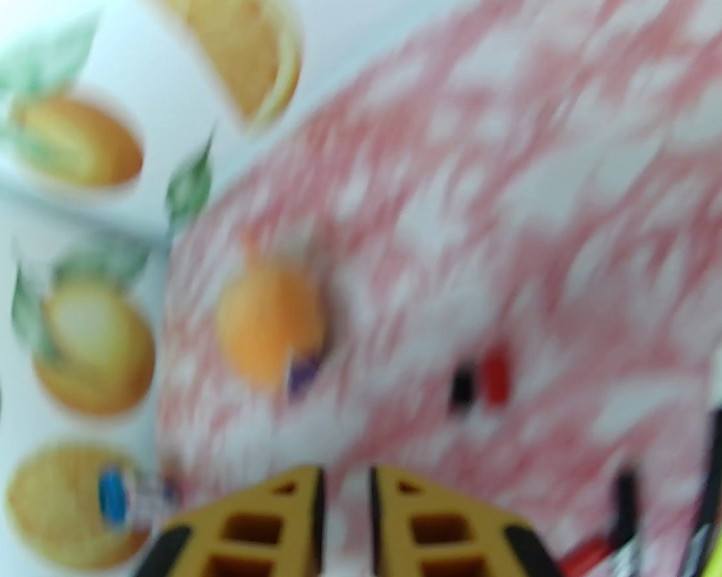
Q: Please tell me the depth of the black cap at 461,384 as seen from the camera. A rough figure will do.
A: It's 273 mm away.
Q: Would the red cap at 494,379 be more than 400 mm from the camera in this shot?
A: No.
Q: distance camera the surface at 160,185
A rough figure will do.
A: I'd say 695 mm.
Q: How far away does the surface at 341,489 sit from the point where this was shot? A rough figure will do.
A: It's about 338 mm away.
